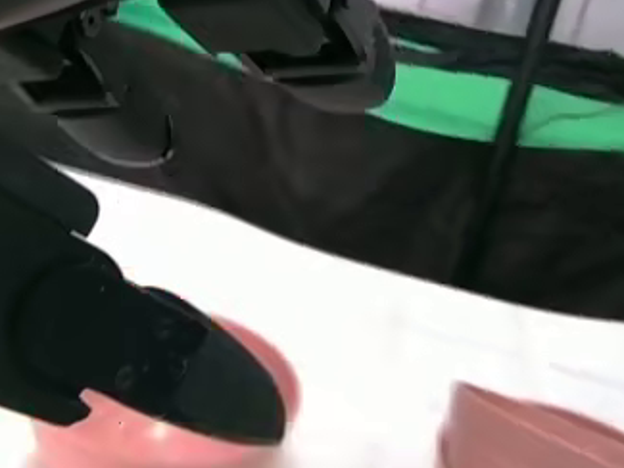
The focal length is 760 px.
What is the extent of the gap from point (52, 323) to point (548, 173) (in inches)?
31.67

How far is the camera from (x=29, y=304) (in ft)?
0.313

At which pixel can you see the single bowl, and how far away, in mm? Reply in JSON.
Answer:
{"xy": [146, 465], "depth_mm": 268}

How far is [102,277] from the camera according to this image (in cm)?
10.5

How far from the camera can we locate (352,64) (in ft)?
0.448

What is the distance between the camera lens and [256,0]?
11.7cm

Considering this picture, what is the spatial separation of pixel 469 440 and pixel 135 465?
0.124m

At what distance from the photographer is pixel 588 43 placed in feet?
5.735

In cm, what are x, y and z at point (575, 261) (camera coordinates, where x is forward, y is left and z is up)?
(85.2, -28.2, -2.8)

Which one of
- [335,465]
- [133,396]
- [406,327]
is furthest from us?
[406,327]

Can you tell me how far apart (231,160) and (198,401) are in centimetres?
74.3

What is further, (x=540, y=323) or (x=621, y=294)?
(x=621, y=294)

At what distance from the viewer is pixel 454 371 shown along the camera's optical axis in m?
0.506

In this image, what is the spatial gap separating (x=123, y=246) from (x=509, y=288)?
481 millimetres

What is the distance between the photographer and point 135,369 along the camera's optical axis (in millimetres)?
108

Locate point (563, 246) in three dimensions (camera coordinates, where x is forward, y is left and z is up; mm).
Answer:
(853, -271, -11)

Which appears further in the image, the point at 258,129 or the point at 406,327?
the point at 258,129

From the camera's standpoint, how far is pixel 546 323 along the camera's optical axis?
60.5cm
